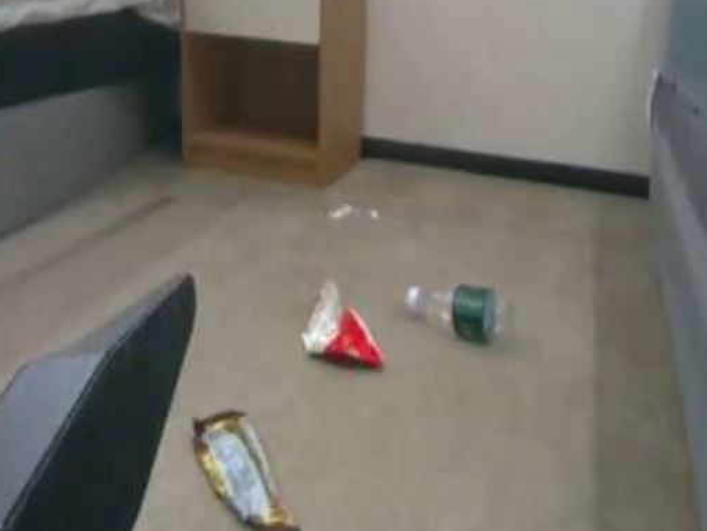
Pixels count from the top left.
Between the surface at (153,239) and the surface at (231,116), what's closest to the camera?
The surface at (153,239).

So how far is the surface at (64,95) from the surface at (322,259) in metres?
0.65m.

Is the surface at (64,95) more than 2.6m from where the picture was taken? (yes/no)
No.

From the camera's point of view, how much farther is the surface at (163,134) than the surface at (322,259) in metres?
0.70m.

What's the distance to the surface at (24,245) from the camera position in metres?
1.37m.

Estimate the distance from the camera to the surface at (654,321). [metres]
1.17m.

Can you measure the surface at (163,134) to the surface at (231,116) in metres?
0.21m.

